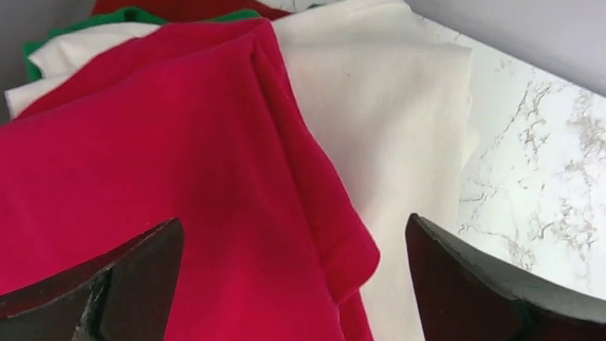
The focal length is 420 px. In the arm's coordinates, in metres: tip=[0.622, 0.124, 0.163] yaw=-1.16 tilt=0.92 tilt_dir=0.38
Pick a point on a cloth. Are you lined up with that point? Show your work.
Cloth: at (181, 126)
Going straight down, the gripper lands at: (290, 222)
Gap right in the picture ~ -0.046 m
Gap up in the picture ~ 0.041 m
Picture right, in the arm's axes = (cos(yaw), sin(yaw)) = (cos(-1.16), sin(-1.16)) = (0.399, -0.917)
Picture up, in the arm's axes = (-sin(yaw), cos(yaw)) = (0.917, 0.399)
Move = gap right * picture right + gap up * picture up = -0.046 * (0.399, -0.917) + 0.041 * (0.917, 0.399) = (0.019, 0.059) m
Target = tip + move = (0.622, 0.124) + (0.019, 0.059) = (0.641, 0.183) m
Length of the move = sqrt(0.019**2 + 0.059**2) = 0.062 m
Lined up (within 0.02 m)? 0.062 >= 0.02, so no
